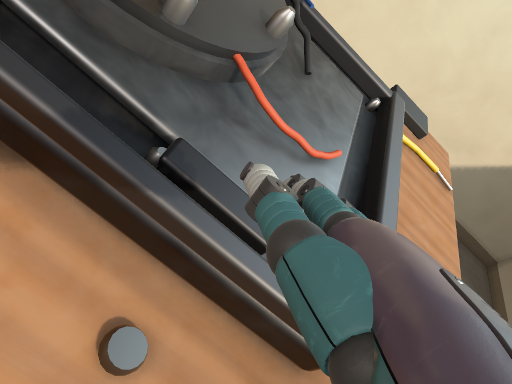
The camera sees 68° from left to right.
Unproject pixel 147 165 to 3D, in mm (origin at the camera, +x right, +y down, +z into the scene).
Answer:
(-93, -23, 322)

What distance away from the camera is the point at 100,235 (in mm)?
357

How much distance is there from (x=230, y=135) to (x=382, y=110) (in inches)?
17.65

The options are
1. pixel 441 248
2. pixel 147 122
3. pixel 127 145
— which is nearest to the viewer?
pixel 127 145

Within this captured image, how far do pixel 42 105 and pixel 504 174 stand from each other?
283.2cm

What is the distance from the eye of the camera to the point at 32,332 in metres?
0.29

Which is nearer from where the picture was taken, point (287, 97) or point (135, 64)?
point (135, 64)

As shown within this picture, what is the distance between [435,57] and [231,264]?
7.487 feet

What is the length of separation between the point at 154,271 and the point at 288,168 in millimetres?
198

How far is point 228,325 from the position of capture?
397 millimetres

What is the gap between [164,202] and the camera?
317mm

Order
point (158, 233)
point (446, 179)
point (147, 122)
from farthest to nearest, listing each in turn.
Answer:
point (446, 179) > point (147, 122) > point (158, 233)

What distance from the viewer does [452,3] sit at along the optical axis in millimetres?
1987

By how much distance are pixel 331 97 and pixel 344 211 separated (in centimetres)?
52.6

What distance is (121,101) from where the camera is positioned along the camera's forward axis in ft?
1.19

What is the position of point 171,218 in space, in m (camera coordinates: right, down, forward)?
(-0.072, 0.023, 0.321)

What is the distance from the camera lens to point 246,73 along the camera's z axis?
0.44 meters

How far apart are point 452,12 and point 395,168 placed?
6.161 ft

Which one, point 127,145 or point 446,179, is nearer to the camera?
point 127,145

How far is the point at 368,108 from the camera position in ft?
2.50

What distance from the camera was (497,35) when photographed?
2012 mm

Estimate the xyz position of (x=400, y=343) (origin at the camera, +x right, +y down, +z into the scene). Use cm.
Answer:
(3.1, 3.3, 8.1)
